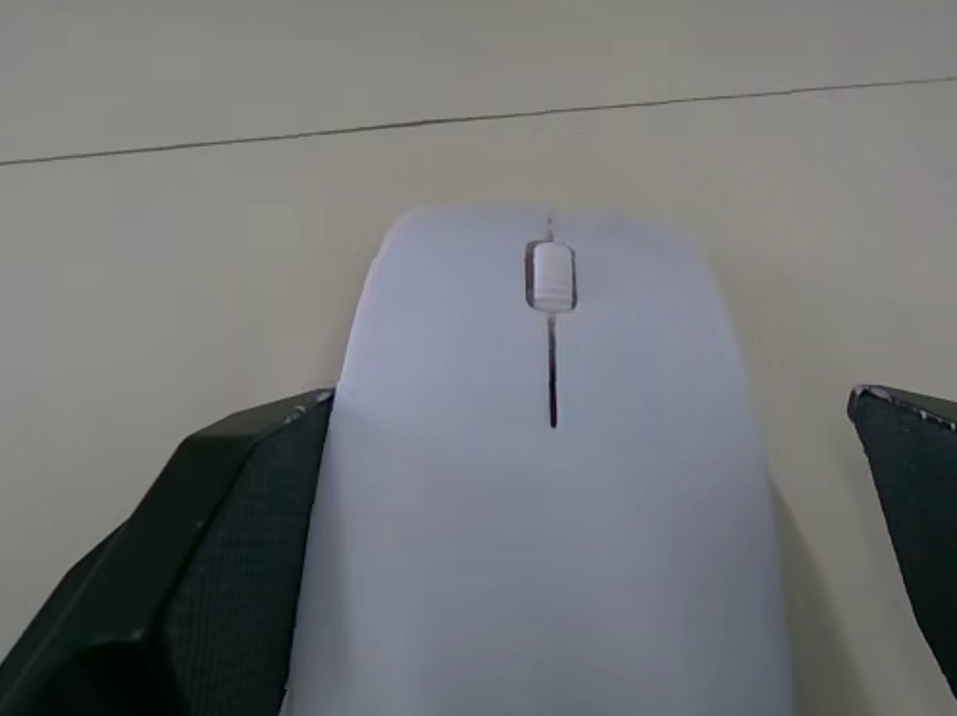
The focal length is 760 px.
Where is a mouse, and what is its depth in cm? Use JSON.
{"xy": [542, 628], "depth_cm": 7.7}
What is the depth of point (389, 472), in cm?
8.8
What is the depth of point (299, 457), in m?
0.087
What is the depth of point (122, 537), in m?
0.063
